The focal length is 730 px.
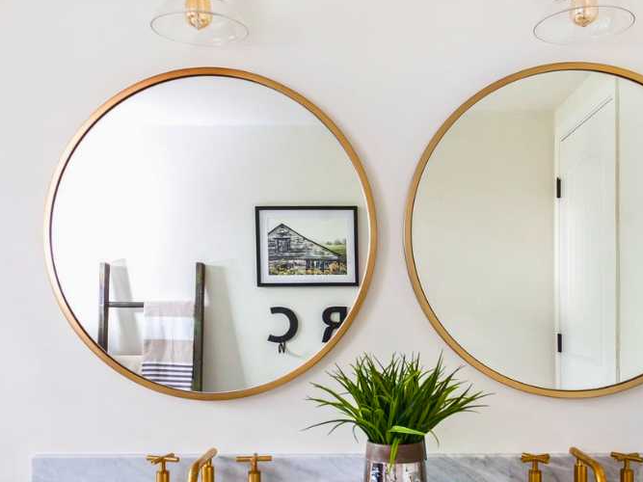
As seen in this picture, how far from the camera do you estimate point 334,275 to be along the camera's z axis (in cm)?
170

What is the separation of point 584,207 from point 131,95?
1086mm

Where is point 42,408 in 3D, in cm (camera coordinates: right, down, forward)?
(-65, 39, 178)

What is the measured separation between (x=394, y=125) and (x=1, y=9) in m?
0.97

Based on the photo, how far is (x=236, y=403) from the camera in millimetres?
1728

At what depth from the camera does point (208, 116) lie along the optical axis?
175cm

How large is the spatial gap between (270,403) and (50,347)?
1.75 feet

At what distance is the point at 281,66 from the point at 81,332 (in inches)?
30.6

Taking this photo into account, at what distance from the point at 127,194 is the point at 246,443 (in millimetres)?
645

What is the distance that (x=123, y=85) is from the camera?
179 centimetres

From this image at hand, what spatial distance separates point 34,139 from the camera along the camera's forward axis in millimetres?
1800

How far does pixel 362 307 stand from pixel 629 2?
0.96 m

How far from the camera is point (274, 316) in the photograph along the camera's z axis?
1.71 meters

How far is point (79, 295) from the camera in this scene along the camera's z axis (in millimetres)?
1760

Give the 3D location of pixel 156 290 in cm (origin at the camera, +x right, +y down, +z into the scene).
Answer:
(-38, 12, 174)

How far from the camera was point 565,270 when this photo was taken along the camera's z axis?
1.65 metres

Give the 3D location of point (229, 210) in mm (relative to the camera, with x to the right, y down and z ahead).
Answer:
(-210, -70, 1728)

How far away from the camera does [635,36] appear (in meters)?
1.68
